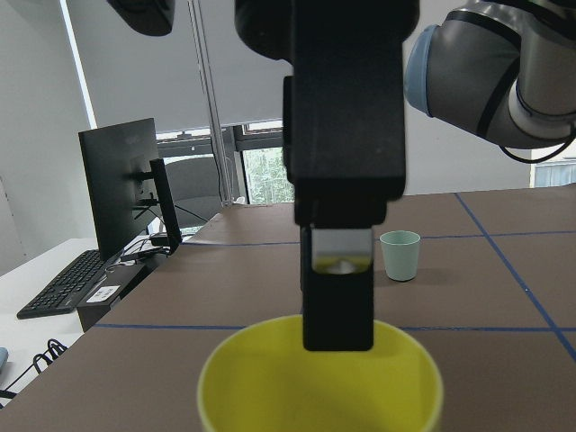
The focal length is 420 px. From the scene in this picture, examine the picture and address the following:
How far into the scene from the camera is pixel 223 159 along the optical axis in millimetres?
1474

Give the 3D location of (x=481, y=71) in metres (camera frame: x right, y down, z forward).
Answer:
(0.192, -0.145, 0.413)

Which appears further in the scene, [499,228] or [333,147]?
[499,228]

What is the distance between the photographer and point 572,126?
1.234 feet

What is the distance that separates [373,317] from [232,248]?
98.7cm

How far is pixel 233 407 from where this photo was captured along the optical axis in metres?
0.209

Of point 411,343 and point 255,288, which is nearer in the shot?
point 411,343

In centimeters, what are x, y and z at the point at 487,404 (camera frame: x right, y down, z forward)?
(24.5, 23.0, 51.2)

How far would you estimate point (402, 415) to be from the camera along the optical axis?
203 millimetres

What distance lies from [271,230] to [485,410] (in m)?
0.789

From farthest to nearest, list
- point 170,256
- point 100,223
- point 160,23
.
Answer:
point 170,256
point 100,223
point 160,23

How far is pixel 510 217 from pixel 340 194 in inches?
45.38

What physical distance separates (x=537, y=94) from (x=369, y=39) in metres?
0.300

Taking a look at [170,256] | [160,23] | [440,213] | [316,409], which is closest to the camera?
[160,23]

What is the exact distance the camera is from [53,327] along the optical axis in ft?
3.320

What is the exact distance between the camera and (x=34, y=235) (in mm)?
2272

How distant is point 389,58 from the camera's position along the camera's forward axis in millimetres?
113

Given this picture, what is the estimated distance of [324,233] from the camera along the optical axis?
4.86 inches

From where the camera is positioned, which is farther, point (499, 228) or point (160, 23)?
point (499, 228)

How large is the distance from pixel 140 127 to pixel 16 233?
131.1cm

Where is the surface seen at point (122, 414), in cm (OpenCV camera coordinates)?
(-22.3, 26.5, 56.1)

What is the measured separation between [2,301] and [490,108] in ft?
4.330

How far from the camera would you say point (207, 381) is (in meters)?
0.202
